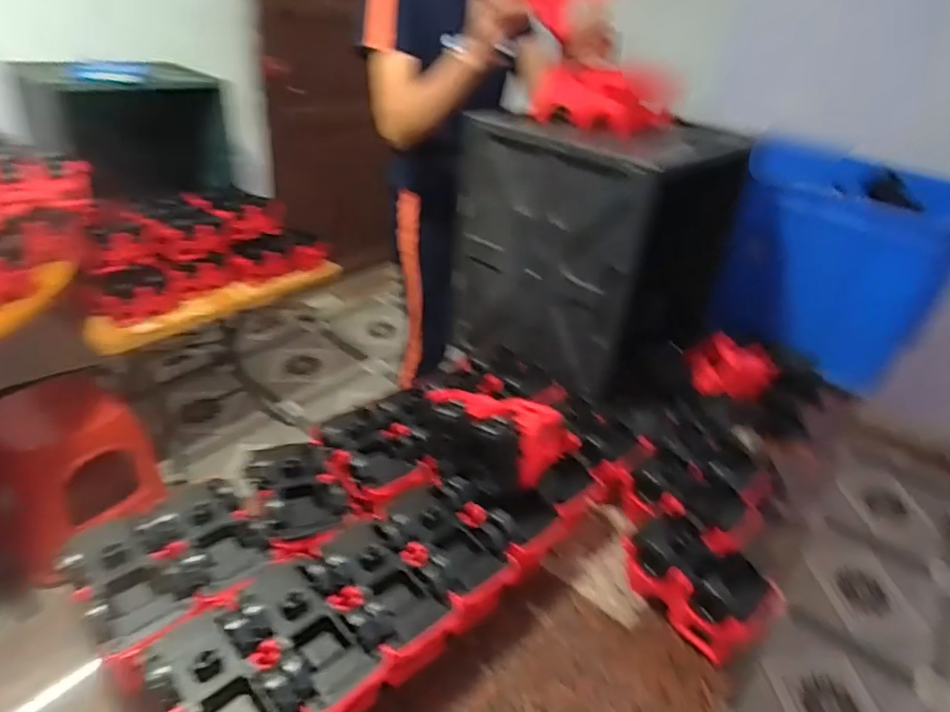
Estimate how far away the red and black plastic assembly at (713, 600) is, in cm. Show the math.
Edges: (640, 526), (756, 638)
Physical span ~ 17.9 cm
Span in pixels = sqrt((756 - 640)**2 + (638 - 526)**2) = 161 px
Focal length ~ 580 px
Distance from the camera = focal length * physical span / span in pixels = 580 * 17.9 / 161 = 64.5 cm
